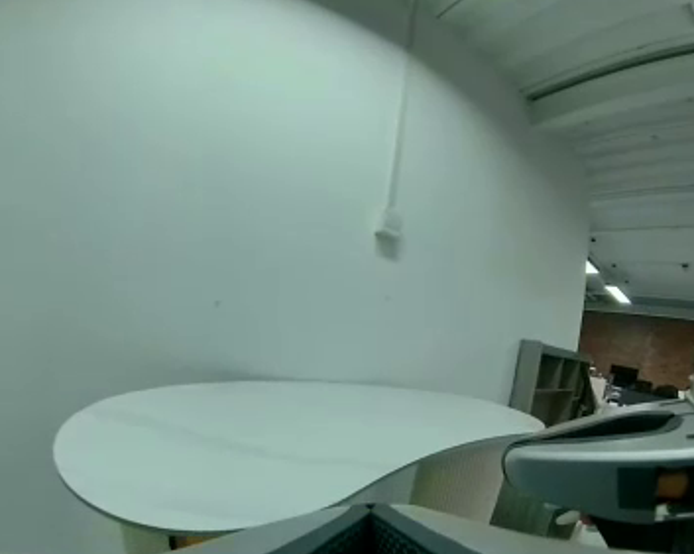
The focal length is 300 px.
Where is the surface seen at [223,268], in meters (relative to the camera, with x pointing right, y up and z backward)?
(-0.348, 0.035, -0.827)

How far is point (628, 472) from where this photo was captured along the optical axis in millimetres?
69

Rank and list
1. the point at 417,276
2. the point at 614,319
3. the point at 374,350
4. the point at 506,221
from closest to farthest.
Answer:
the point at 374,350, the point at 417,276, the point at 506,221, the point at 614,319

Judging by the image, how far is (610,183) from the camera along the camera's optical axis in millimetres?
2167

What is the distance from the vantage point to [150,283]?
0.732 metres

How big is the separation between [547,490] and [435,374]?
1.134m

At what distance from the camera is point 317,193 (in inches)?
38.78

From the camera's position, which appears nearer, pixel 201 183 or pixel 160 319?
pixel 160 319

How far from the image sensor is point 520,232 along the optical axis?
59.63 inches

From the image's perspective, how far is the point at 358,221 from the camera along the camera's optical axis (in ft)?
3.429

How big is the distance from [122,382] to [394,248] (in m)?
0.964

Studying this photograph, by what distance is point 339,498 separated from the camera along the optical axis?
0.274 meters

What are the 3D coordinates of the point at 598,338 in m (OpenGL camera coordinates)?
(5.212, -0.983, -4.919)

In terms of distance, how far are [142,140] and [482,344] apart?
4.958 ft

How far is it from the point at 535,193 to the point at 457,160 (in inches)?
27.73

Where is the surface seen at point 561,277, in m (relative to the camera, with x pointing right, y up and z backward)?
(1.422, 0.063, -1.751)

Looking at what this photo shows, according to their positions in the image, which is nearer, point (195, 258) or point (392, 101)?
point (195, 258)

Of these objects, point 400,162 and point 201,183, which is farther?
point 400,162

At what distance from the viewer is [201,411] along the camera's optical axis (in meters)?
0.495

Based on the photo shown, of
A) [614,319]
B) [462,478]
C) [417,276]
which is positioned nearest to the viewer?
[462,478]

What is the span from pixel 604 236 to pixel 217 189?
4.171 meters

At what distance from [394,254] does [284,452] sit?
84.2cm

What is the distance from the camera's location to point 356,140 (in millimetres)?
1072
